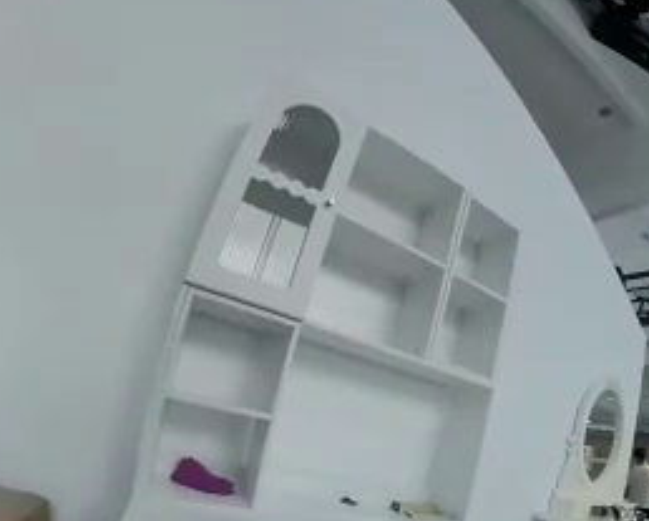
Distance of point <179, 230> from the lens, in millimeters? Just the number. 1172
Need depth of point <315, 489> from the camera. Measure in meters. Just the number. 1.077
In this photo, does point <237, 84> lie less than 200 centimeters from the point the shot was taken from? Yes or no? yes
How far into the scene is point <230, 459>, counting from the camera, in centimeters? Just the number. 103.5
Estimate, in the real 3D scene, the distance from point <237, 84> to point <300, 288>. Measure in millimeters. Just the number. 791
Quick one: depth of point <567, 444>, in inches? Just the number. 58.4
